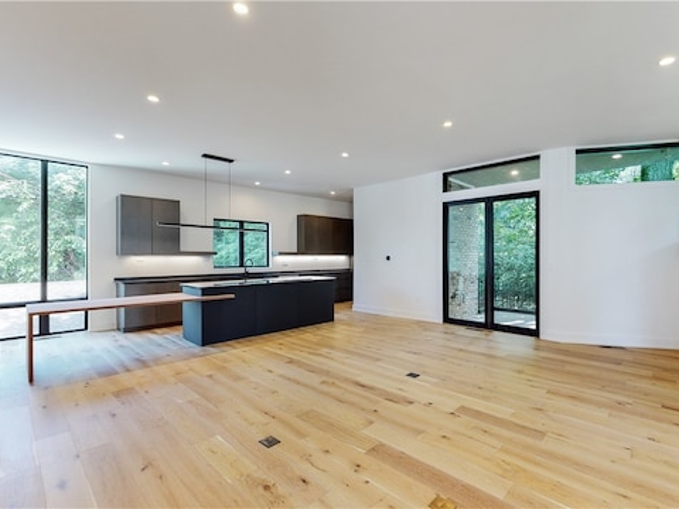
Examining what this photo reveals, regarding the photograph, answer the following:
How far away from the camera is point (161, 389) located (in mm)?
3421

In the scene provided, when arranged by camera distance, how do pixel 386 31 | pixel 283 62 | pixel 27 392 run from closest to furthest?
pixel 386 31
pixel 283 62
pixel 27 392

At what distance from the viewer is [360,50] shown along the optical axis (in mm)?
2549

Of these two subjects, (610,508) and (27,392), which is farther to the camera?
(27,392)

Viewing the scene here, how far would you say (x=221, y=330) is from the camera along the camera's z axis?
16.9 feet

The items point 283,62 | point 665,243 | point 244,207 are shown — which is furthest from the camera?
point 244,207

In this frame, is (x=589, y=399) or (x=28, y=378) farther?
(x=28, y=378)

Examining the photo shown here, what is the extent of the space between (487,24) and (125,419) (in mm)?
3999

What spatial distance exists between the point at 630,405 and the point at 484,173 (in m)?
4.13

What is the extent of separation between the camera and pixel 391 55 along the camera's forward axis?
8.56ft

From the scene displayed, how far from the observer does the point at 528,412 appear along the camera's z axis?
8.71 ft

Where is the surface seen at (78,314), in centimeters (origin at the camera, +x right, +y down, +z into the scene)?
(-437, 102, 606)

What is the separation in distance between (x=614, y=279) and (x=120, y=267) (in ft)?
26.7

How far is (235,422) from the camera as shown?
271 centimetres

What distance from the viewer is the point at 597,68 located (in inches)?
105

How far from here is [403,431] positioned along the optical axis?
245 centimetres

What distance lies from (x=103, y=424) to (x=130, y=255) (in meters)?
4.37

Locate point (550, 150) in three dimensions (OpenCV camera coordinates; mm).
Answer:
(3219, -1575, 4827)

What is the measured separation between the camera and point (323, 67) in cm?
281

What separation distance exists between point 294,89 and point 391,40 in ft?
3.74

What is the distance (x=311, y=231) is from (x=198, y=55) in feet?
20.0

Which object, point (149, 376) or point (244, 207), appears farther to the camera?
point (244, 207)

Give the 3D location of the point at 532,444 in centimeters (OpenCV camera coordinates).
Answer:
(134, 131, 221)
